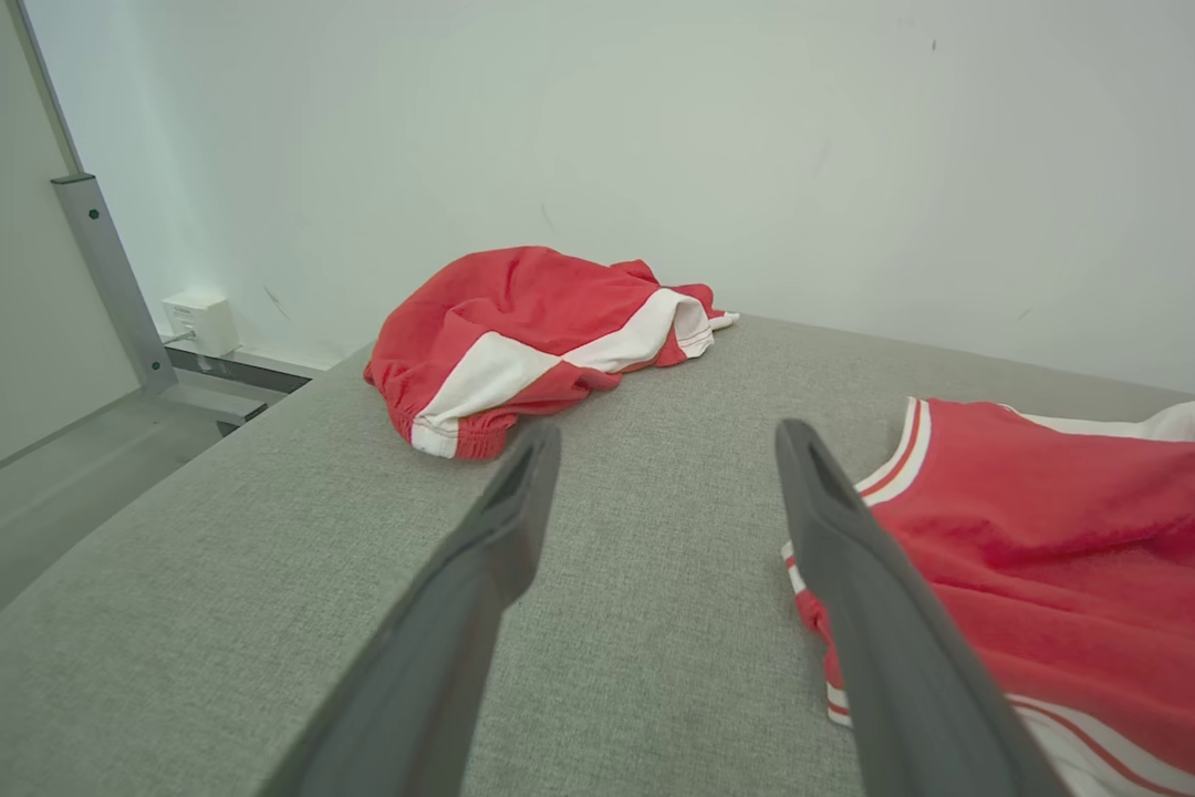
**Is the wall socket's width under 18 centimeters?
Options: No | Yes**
Yes

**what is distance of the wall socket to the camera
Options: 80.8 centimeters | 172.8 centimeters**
80.8 centimeters

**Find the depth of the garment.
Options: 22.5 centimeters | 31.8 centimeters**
22.5 centimeters

